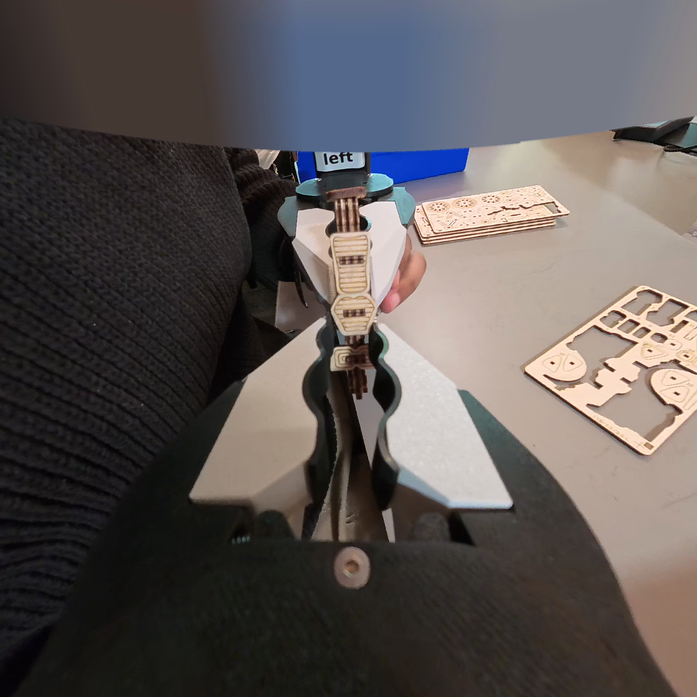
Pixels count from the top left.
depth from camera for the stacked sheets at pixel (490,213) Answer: 41.5 centimeters
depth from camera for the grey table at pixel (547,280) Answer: 32.7 centimeters
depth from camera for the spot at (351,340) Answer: 14.2 centimeters
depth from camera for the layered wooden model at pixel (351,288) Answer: 13.0 centimeters
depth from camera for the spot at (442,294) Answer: 33.5 centimeters
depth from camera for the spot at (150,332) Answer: 15.0 centimeters
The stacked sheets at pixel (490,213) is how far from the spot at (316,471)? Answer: 44.6 centimeters
